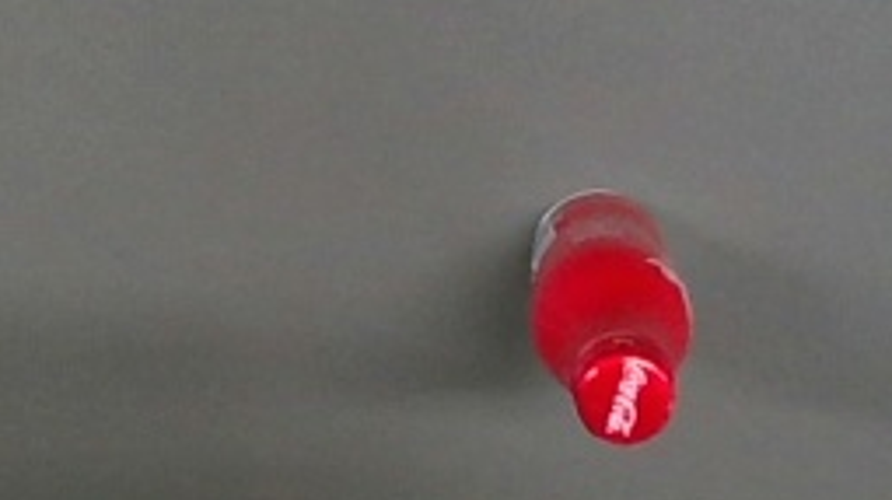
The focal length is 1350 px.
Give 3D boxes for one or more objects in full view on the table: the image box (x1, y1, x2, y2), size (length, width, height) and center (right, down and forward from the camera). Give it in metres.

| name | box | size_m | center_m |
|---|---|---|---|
| red bottle | [532, 192, 693, 444] | [0.045, 0.040, 0.191] | [0.053, 0.012, 0.457] |

